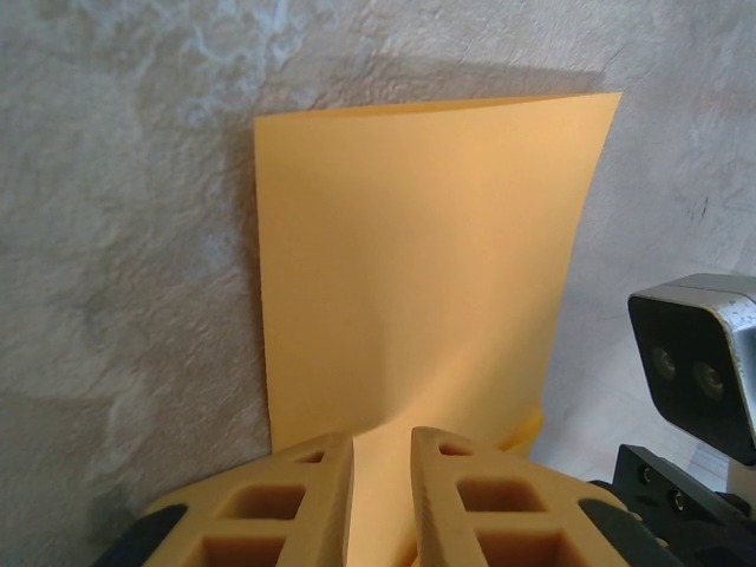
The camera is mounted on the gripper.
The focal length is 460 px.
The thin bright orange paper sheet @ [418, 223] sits 1.8in from the gripper's fingertips.
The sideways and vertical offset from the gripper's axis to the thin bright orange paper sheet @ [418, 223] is 0.3in to the right and 1.8in up.
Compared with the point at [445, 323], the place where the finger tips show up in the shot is lower.
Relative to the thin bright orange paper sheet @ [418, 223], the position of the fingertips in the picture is lower.
